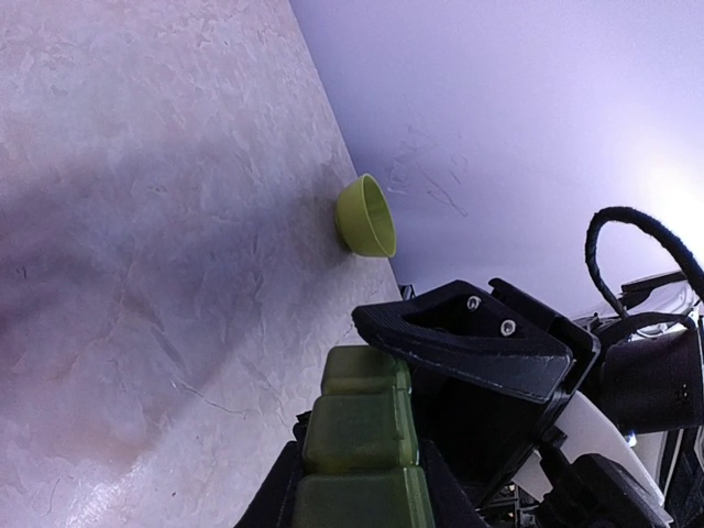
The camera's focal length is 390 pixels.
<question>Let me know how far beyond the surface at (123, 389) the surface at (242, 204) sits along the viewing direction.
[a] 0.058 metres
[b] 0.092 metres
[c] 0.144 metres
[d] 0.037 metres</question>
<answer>[c]</answer>
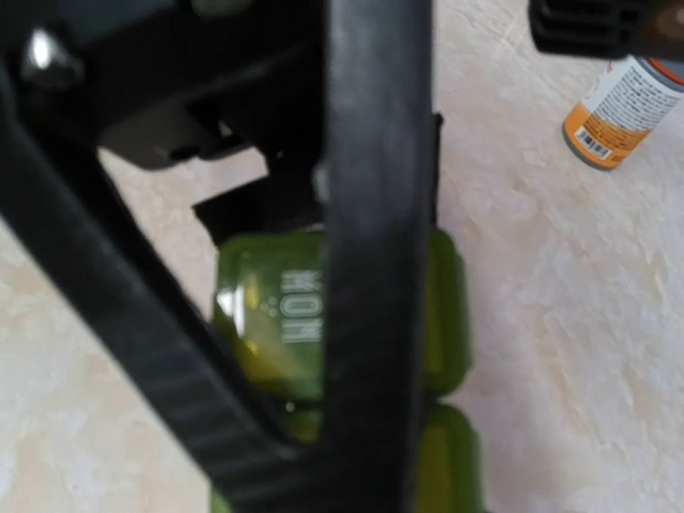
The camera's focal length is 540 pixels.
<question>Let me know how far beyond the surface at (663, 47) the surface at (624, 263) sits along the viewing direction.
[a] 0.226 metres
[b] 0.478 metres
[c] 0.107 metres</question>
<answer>[a]</answer>
